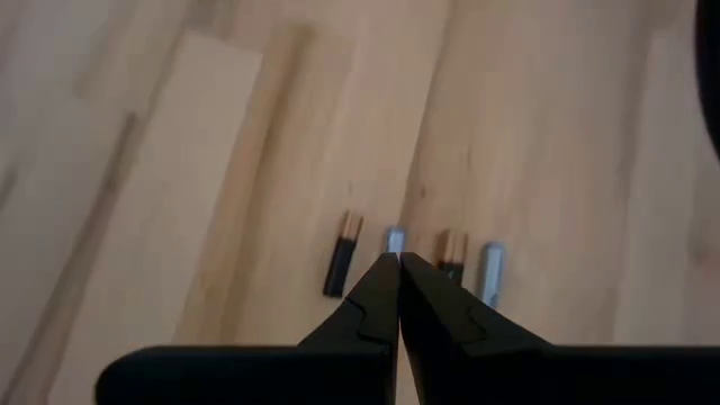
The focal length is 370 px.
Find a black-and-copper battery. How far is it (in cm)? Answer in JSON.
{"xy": [351, 226], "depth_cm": 19.0}
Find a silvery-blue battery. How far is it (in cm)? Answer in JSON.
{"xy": [493, 251], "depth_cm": 19.8}
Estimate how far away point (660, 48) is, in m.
0.241
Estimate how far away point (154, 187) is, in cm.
17.6
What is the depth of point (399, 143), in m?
0.201
